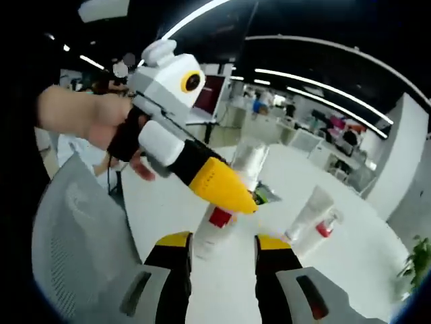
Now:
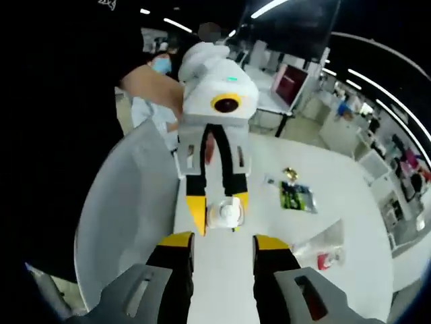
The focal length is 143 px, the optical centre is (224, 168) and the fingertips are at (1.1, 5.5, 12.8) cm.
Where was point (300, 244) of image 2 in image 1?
[291, 229]
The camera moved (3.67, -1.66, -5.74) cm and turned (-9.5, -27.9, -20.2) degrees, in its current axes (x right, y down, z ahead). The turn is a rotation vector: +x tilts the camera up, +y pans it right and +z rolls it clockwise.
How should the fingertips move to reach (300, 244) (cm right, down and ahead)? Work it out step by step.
Same point in image 1: (291, 229)
Lens distortion: too large to triangulate
Estimated depth ~ 24.3 cm
Right of the camera ~ 16.0 cm
Down from the camera ~ 15.9 cm
Offset = (right, down, depth) - fingertips = (16.0, 15.9, 24.3) - (1.1, 5.5, 12.8) = (14.9, 10.4, 11.5) cm
Between the fingers? no
